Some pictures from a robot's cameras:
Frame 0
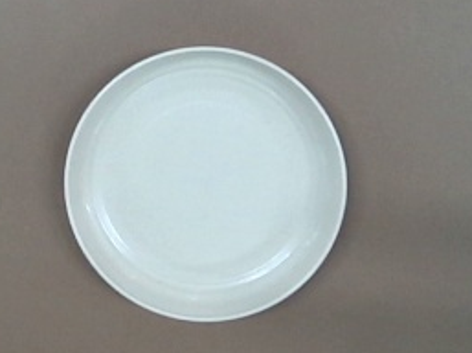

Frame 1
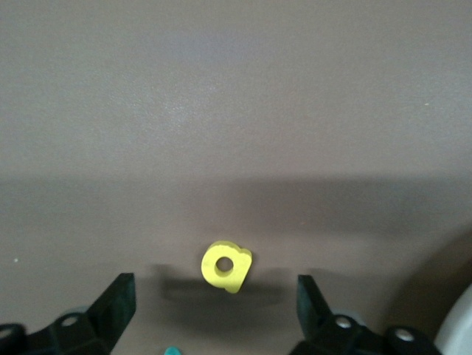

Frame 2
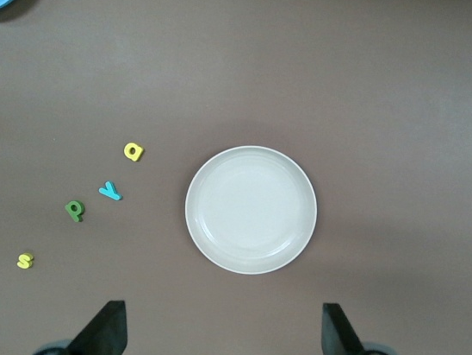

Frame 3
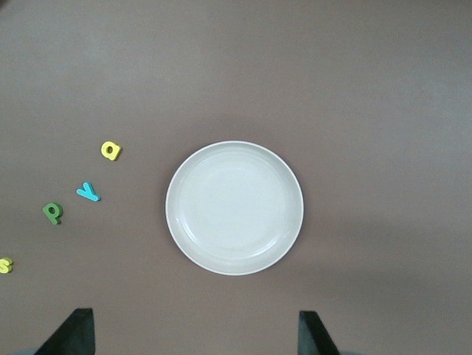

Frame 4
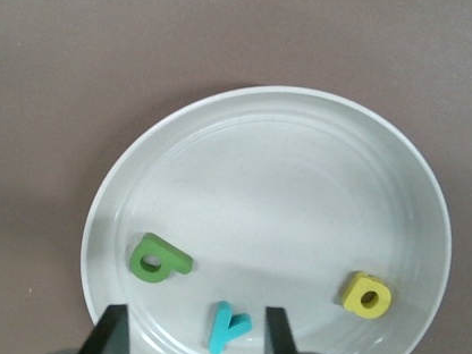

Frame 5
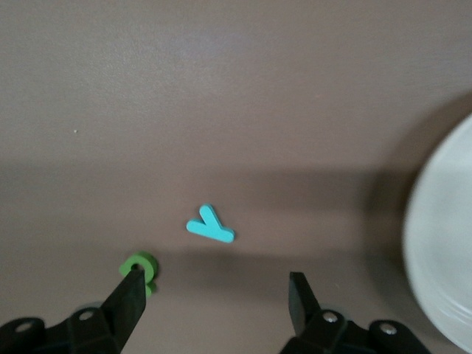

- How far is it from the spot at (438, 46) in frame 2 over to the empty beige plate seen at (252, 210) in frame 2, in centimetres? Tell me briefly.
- Looks like 36.4cm.
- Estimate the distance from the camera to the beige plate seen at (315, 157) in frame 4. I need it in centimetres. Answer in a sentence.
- I'd estimate 24.0cm.
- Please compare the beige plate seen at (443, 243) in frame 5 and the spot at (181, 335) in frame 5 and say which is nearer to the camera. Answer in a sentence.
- The beige plate seen at (443, 243) in frame 5 is closer to the camera.
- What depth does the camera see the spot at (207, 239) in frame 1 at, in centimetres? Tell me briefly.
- Somewhere near 16.3cm.
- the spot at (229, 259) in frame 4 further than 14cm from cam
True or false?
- True.
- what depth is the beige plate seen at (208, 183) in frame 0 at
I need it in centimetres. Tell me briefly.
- Approximately 52.3cm.
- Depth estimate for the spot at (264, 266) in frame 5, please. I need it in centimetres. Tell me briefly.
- 21.9cm or so.
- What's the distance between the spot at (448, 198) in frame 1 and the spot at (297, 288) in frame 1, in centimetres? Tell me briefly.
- Best guess: 9.3cm.
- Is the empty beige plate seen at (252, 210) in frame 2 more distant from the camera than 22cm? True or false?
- True.
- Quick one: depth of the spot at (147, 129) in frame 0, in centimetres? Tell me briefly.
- Roughly 51.2cm from the viewpoint.
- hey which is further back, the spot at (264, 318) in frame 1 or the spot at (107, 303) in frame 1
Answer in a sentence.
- The farther one is the spot at (264, 318) in frame 1.
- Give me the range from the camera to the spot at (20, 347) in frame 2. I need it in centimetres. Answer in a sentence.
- It's about 59.5cm away.
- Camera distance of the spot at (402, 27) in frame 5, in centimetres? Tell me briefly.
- Approximately 18.3cm.
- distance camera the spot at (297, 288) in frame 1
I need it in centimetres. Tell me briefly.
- 14.6cm or so.
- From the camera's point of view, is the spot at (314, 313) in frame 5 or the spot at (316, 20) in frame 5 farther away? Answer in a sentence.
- The spot at (316, 20) in frame 5 is farther.
